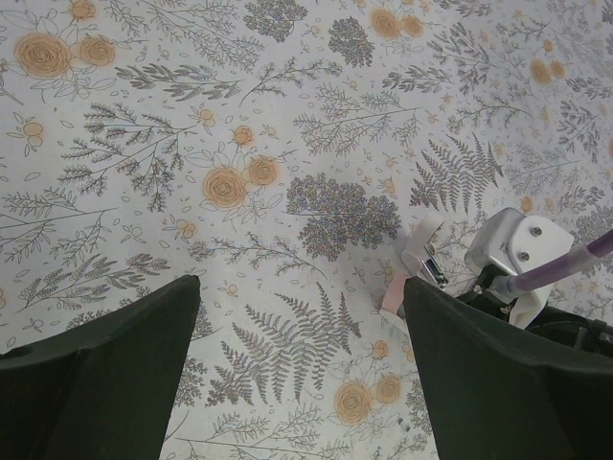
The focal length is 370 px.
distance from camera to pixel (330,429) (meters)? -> Roughly 0.344 m.
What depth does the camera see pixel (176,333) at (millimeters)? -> Roughly 125 mm.
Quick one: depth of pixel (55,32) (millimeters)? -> Roughly 313 mm.
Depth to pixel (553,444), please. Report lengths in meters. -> Roughly 0.064 m.
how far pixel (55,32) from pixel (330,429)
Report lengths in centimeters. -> Roughly 42.6 cm.
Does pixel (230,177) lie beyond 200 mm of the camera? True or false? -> True.
